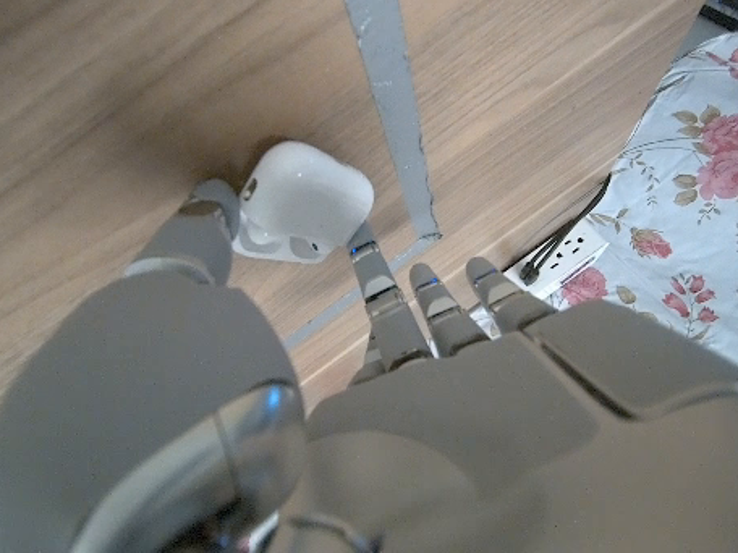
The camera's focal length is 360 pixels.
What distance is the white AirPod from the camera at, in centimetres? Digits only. 13
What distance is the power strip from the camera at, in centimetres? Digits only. 43
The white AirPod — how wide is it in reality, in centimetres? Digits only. 5
